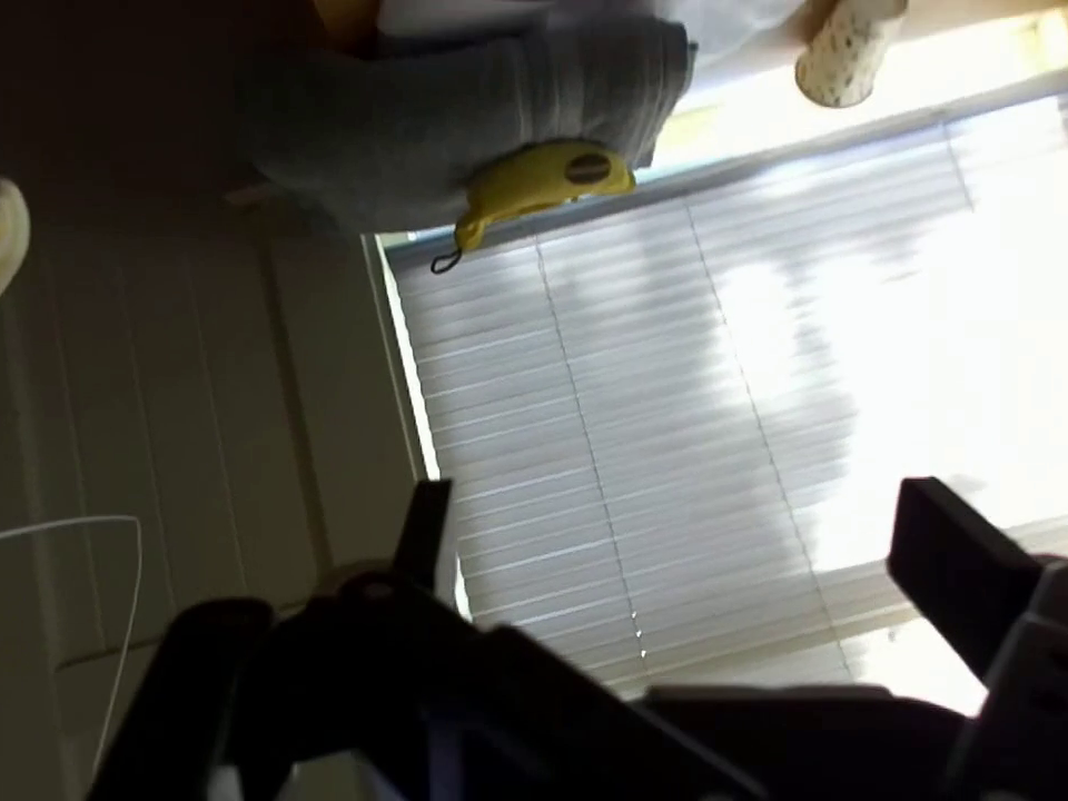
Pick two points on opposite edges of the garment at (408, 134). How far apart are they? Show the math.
Actual size ~ 38.8 cm
Edges: (248, 152), (672, 107)
Size in the image = sqrt((672 - 248)**2 + (152 - 107)**2) = 426 px
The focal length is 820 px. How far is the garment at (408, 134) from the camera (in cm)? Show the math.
Depth = focal length * actual size / size in the image = 820 * 38.8 / 426 = 74.7 cm
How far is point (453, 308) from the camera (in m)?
0.963
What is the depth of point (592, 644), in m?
0.895
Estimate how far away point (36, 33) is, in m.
1.017
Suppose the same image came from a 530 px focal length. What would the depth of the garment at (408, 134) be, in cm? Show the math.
Depth = focal length * actual size / size in the image = 530 * 38.8 / 426 = 48.3 cm
